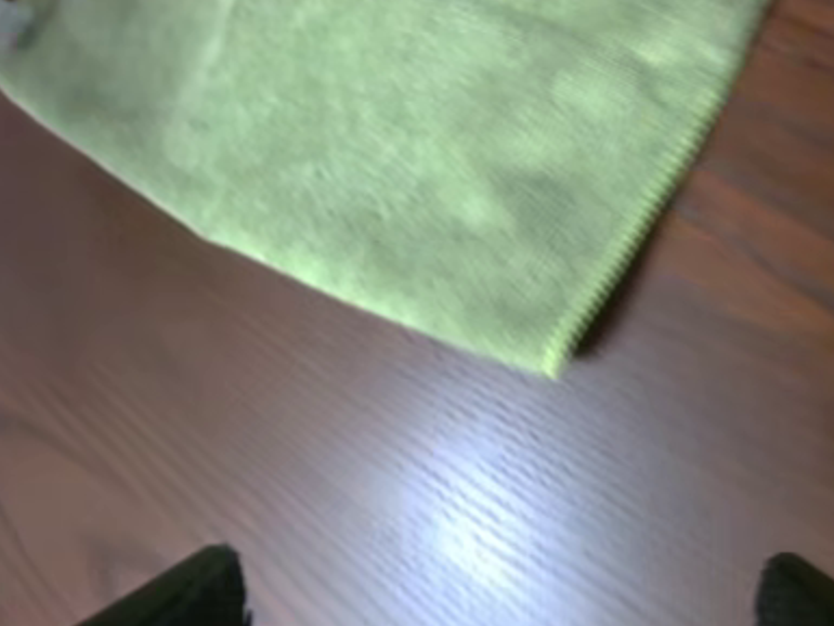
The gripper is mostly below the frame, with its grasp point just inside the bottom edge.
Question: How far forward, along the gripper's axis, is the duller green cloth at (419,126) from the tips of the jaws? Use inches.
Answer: 6.3

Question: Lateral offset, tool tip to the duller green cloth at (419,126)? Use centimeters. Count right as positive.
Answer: -2.6

